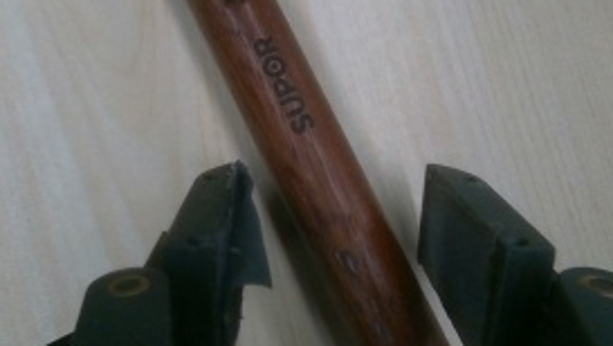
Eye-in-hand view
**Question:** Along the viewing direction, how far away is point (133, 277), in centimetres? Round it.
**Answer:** 7 cm

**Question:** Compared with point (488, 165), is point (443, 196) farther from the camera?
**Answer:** no

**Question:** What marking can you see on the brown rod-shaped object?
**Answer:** It has the word "SUPOR" printed on it in dark letters.

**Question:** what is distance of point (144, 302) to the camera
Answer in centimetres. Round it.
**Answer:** 6 cm

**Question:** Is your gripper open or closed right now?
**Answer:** My gripper is open, with a wide gap between its two fingers.

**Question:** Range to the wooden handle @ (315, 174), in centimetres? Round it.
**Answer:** 10 cm

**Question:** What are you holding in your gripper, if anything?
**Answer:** I don't appear to be holding anything.

